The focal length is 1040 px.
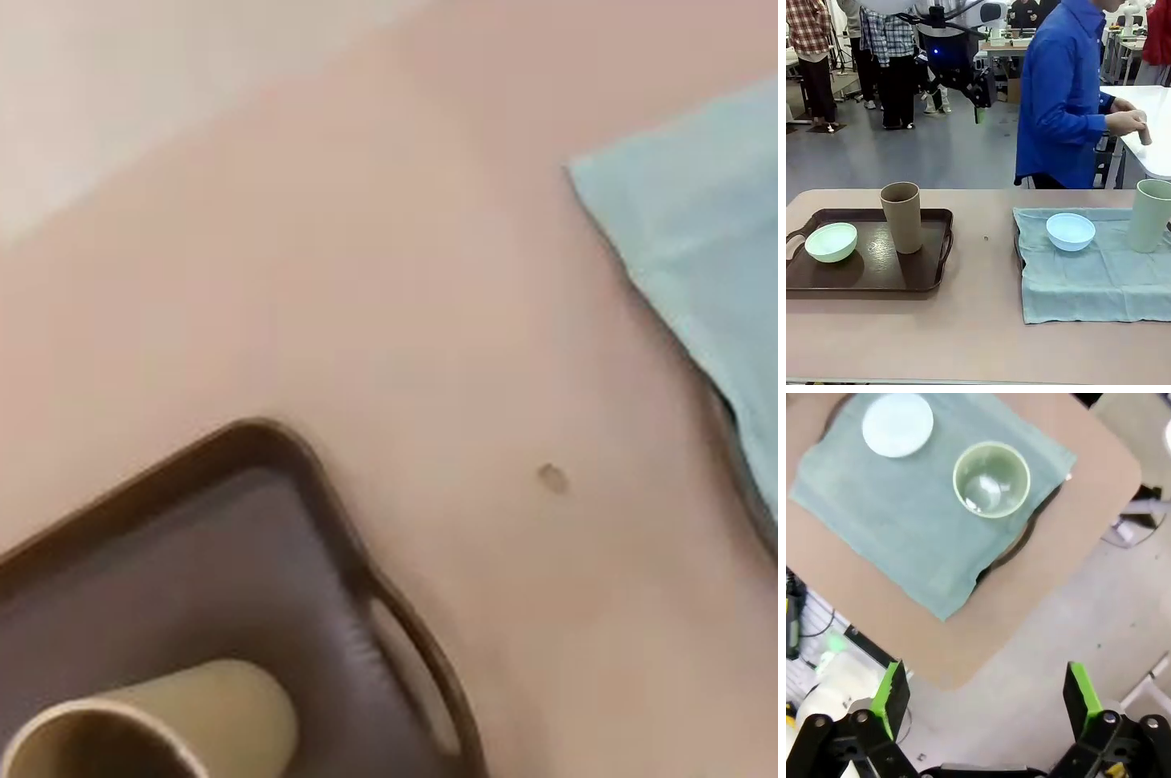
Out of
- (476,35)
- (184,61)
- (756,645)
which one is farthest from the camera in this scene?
(184,61)

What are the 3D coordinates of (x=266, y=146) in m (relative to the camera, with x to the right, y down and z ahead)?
(-0.062, -0.123, 0.516)

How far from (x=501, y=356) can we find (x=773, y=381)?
0.420ft

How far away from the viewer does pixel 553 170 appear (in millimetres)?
494

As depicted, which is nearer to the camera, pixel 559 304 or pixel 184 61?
pixel 559 304

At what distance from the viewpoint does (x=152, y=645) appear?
1.640 ft

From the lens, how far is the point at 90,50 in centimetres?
153.1

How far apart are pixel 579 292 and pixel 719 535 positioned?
13.3 cm

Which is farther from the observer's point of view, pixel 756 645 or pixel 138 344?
pixel 138 344

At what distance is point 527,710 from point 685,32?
34.4 cm

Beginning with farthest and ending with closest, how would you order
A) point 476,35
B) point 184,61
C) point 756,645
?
point 184,61, point 476,35, point 756,645

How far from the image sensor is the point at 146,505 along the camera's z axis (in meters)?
0.497

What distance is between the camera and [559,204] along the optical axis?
1.614 feet

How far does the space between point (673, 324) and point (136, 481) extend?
0.257m

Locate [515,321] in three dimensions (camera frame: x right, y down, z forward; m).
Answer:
(0.060, -0.032, 0.490)

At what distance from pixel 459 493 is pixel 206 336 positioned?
0.482ft

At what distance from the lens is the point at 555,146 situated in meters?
0.494

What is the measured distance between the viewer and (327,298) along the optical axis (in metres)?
0.504

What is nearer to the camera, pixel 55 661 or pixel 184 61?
pixel 55 661

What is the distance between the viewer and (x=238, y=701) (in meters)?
0.413

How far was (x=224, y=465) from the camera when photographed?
1.614 ft

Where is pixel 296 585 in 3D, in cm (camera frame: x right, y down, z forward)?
(-4.5, 9.3, 49.1)

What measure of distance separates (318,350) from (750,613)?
0.796 feet
